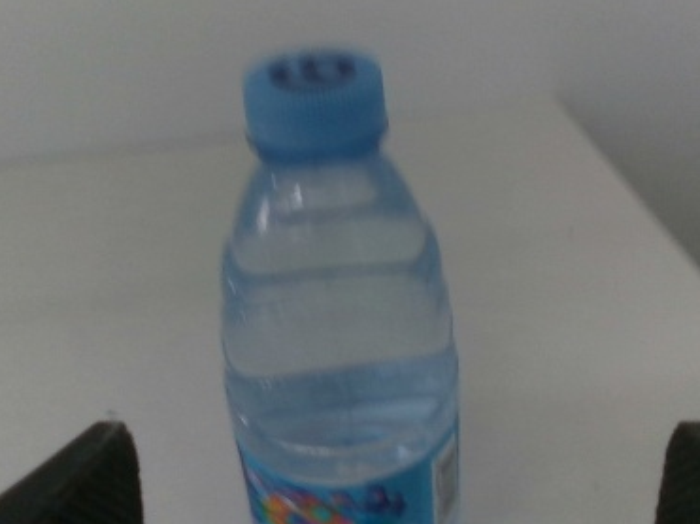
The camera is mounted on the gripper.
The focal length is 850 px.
[request] farther from camera: pixel <629, 127> or pixel <561, 449>?
a. pixel <561, 449>
b. pixel <629, 127>
[reply] b. pixel <629, 127>
[request] Could you check if pixel <57, 364> is closer to the camera than 8.1 inches?
a. Yes
b. No
[reply] b. No
[request] I'd like the distance from the camera to pixel <538, 36>.
a. 14 inches
b. 21 inches
c. 6 inches
d. 9 inches
[reply] b. 21 inches
[request] depth check: pixel <651, 457> vs pixel <444, 100>, which is farther
a. pixel <651, 457>
b. pixel <444, 100>
[reply] b. pixel <444, 100>
[request] Say whether pixel <157, 310> is located less than 20 inches from the camera that shot this.
a. No
b. Yes
[reply] b. Yes
[request] What distance separates pixel <629, 127> from pixel <157, 310>?
a. 14 inches
b. 6 inches
[reply] a. 14 inches
[request] How much is the distance from pixel <651, 457> to pixel <57, 364>?
a. 44 inches
b. 10 inches
c. 20 inches
[reply] b. 10 inches
[request] In three-dimensional space, how far apart are pixel <444, 100> and pixel <538, 36>? A rough figure will do.
[reply] 3 inches
